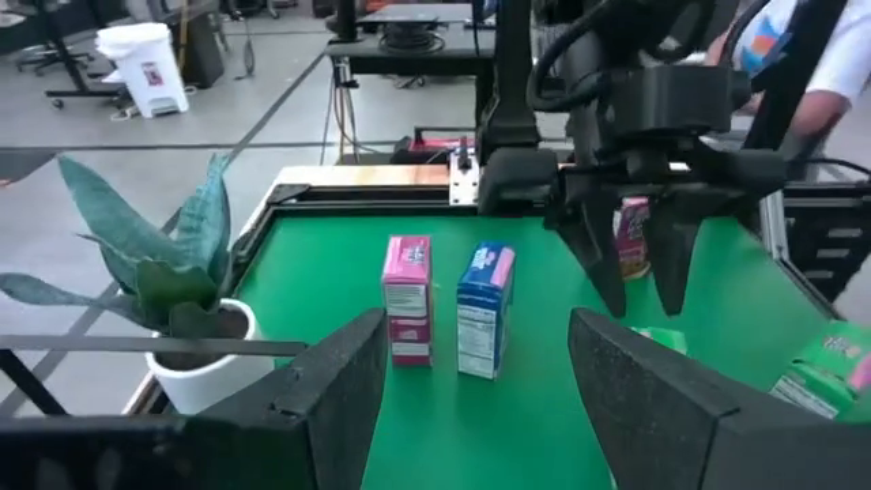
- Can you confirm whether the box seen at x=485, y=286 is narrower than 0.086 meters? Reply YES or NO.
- YES
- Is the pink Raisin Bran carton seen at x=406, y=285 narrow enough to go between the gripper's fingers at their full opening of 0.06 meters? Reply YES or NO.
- YES
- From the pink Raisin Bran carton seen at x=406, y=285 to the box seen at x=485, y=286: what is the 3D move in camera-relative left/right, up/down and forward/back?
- 0.069 meters right; 0.000 meters down; 0.013 meters back
